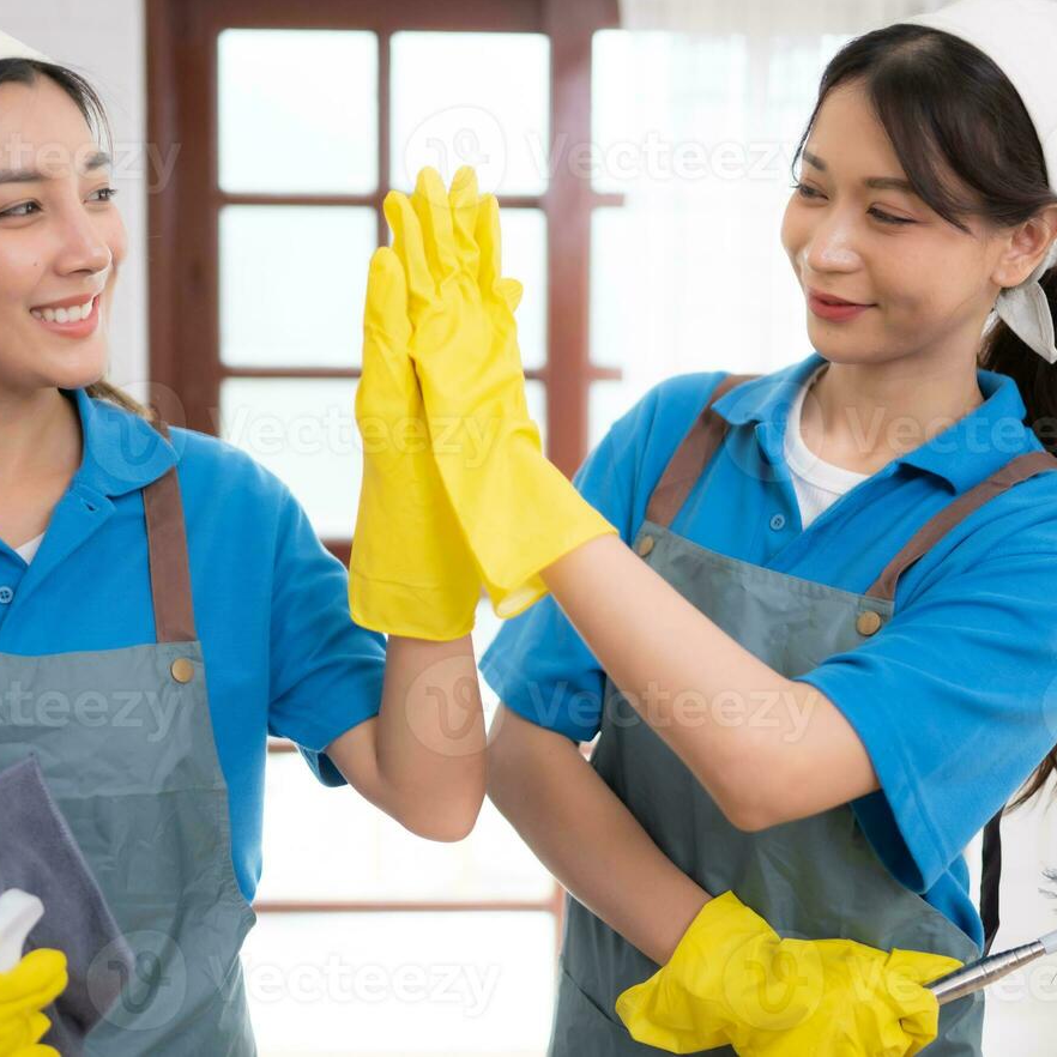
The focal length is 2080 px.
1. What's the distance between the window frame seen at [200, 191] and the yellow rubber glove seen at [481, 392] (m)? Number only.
1.18
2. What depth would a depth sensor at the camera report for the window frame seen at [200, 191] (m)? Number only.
2.16
